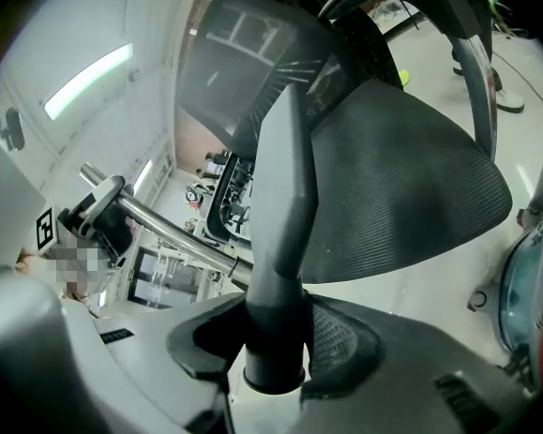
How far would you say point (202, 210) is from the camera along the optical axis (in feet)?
8.112

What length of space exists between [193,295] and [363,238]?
6075mm

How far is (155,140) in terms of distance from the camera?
328.0 centimetres

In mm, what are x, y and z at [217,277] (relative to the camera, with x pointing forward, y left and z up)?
(3052, 1283, -1412)

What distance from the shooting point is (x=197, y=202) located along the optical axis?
238.4cm

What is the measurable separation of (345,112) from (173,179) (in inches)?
249.69

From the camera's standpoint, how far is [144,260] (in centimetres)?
406.6

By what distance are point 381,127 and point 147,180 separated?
546.4 cm

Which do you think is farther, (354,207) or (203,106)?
(203,106)

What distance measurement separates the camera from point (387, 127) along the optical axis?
0.187 m

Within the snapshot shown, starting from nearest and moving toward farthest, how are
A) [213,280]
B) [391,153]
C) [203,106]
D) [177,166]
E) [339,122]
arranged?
[391,153]
[339,122]
[203,106]
[213,280]
[177,166]

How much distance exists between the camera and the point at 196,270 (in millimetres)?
4849

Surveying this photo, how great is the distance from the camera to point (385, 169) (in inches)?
7.01

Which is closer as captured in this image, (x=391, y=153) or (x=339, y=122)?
(x=391, y=153)

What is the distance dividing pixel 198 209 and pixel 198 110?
7.670 ft

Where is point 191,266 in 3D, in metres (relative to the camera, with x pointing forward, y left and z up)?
(4.810, 3.026, -1.839)

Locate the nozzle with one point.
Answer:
[282,217]

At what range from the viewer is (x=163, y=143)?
3.476 meters

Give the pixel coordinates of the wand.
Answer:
(165, 231)
